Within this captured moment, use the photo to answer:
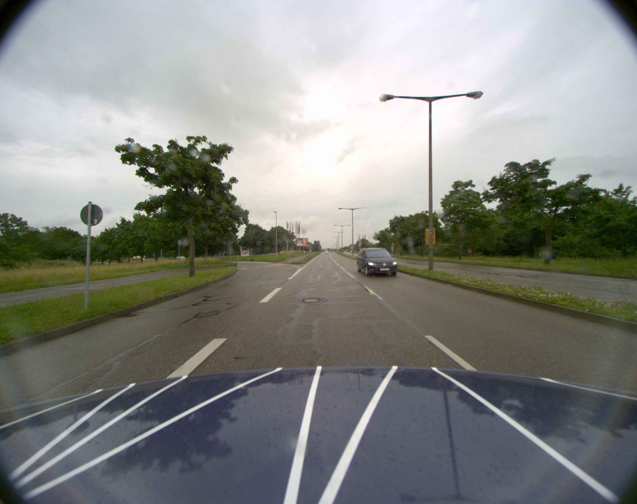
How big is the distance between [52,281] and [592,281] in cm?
2891

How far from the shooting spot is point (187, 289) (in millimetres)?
10366

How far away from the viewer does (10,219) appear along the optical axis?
5461 cm

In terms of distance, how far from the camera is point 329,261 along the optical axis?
105 feet

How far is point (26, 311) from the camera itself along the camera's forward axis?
558cm

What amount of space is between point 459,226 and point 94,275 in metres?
41.0

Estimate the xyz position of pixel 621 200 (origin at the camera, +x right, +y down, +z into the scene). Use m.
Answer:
(39.69, -7.10, 29.43)

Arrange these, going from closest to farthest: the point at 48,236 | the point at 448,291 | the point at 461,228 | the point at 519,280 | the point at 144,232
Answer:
the point at 448,291 → the point at 519,280 → the point at 461,228 → the point at 144,232 → the point at 48,236

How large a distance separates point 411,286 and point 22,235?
90021mm

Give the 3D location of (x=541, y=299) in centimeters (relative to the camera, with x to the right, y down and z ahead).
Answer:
(600, 121, 606)

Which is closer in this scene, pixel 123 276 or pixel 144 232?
pixel 123 276

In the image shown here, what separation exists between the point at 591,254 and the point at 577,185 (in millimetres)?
36026

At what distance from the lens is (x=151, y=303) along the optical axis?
298 inches

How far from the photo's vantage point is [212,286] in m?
12.5

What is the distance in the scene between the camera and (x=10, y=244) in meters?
46.9

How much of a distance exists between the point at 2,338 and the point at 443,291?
1175 cm

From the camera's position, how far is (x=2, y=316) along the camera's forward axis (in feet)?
18.2

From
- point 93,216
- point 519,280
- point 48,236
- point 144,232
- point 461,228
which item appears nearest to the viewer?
point 93,216

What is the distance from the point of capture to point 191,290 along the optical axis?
10.5 m

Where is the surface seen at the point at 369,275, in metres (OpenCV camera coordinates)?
(3.23, 1.36, 14.64)

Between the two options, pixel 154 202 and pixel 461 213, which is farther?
pixel 461 213

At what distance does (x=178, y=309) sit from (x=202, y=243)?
31.7 meters

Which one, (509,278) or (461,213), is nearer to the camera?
(509,278)
